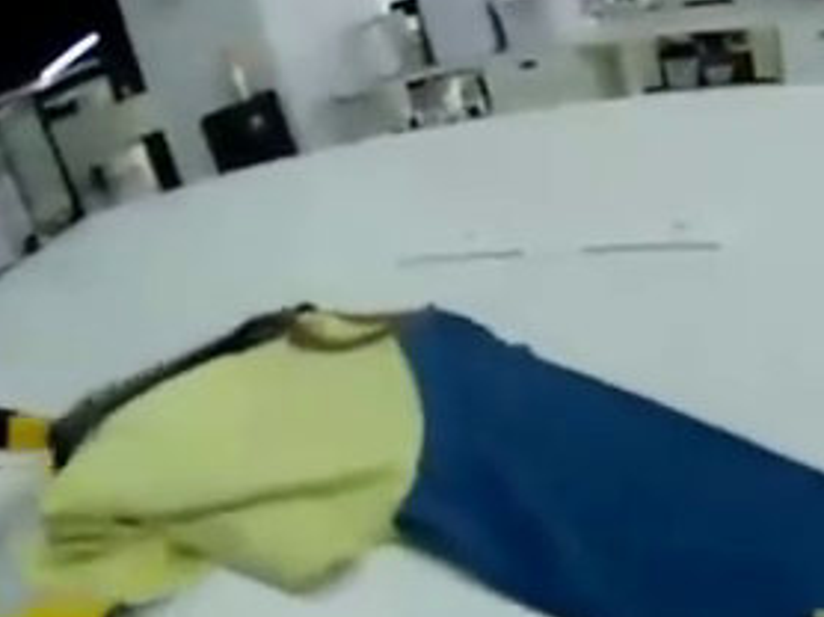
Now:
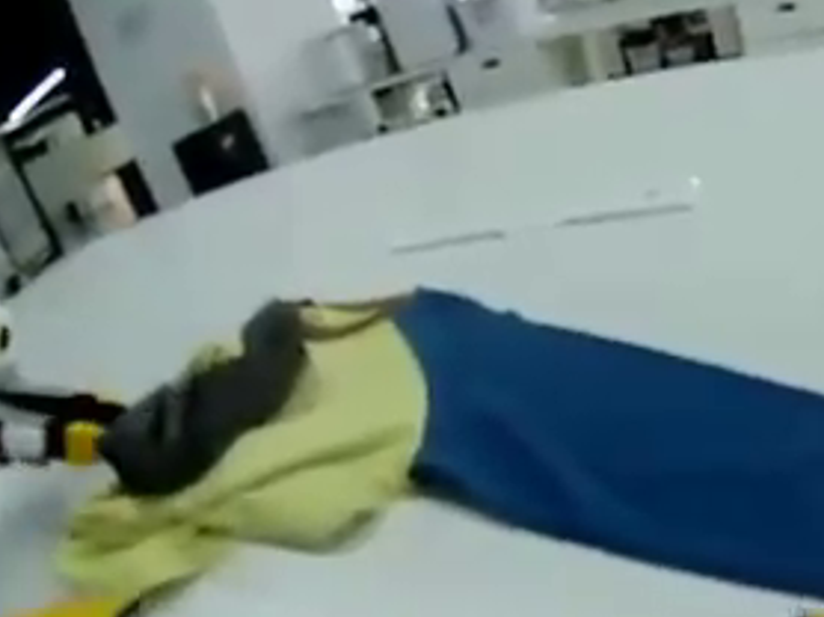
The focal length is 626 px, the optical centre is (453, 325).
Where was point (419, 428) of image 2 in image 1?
[411, 467]
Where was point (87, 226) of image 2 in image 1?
[110, 191]
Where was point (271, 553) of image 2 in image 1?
[249, 585]
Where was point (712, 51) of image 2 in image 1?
[751, 74]
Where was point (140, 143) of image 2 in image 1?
[169, 115]
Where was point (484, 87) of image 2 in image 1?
[519, 89]
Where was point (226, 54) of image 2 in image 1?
[262, 33]
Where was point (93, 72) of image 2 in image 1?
[126, 39]
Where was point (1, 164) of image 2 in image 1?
[29, 121]
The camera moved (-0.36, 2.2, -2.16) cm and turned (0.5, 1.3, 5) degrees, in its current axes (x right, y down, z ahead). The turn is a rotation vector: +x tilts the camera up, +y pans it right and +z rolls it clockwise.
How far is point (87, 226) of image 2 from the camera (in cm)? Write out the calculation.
In image 1: (110, 191)
Lens distortion: too large to triangulate
Depth ≈ 490.7 cm
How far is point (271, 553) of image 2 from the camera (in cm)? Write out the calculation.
In image 1: (249, 585)
Lens distortion: too large to triangulate
Depth ≈ 30.2 cm
